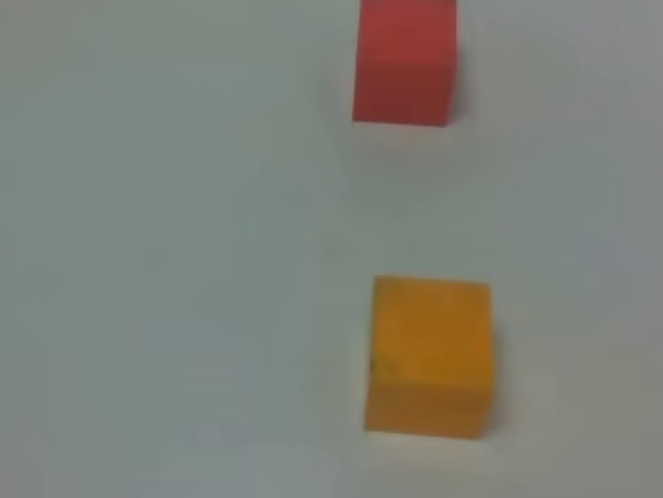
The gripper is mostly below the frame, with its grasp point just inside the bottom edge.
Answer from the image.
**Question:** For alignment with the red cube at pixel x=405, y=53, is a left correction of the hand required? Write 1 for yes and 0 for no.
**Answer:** 0

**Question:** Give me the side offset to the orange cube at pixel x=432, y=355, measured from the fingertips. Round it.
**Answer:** 7 cm right

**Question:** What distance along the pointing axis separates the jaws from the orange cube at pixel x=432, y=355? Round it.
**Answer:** roughly 21 cm

